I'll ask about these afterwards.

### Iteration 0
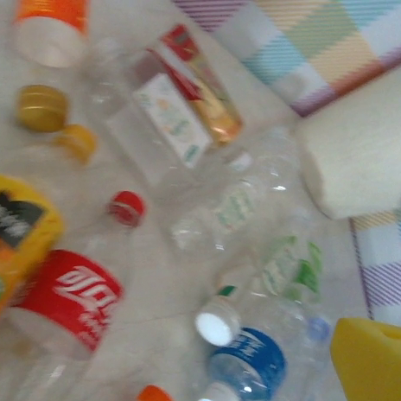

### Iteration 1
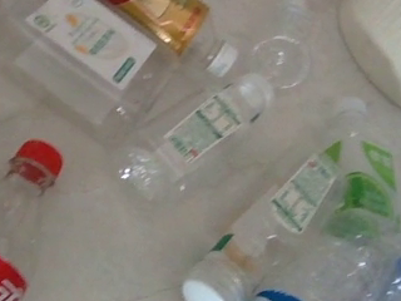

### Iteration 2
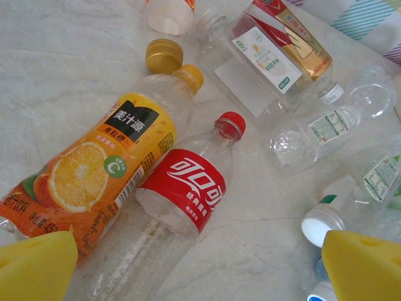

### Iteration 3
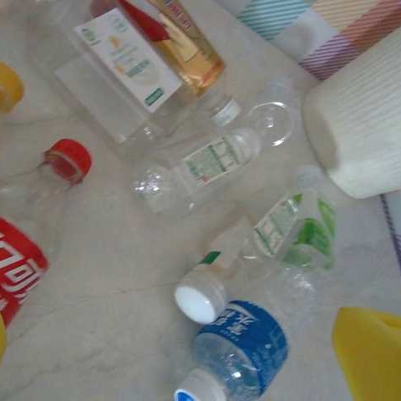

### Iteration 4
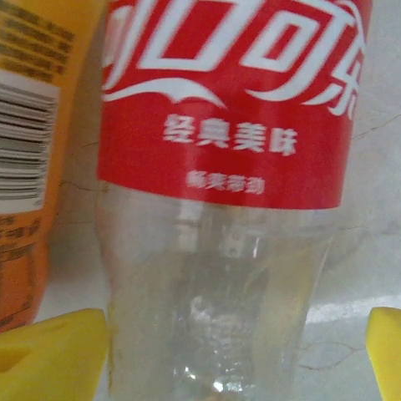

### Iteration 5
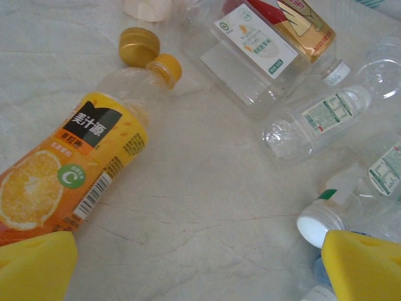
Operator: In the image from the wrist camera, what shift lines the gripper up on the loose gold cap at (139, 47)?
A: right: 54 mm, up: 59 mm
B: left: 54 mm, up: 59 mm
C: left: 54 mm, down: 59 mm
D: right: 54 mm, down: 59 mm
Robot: B
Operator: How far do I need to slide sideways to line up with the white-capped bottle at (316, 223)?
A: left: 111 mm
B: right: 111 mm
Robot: B
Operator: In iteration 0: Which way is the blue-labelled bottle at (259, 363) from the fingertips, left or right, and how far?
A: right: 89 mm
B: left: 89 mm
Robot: A
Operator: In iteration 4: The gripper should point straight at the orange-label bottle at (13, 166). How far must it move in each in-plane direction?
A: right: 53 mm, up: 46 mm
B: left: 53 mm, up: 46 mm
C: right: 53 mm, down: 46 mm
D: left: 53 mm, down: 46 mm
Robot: B
